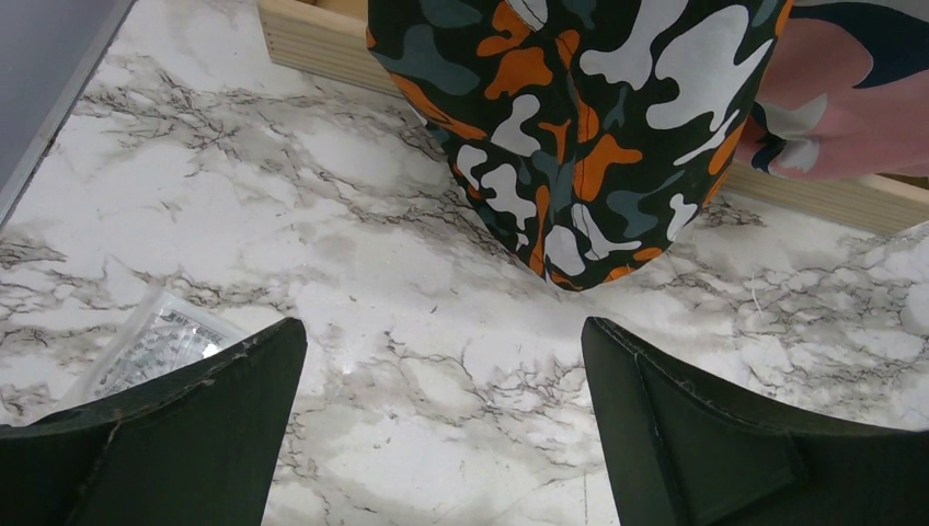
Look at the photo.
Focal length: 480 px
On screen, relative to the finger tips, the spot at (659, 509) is lower.
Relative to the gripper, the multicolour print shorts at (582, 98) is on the right.
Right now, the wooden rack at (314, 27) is 28.3 cm from the gripper tips.
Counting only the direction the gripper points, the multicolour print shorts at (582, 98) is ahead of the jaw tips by 10.9 cm.
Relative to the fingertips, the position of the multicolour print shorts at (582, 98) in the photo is higher.
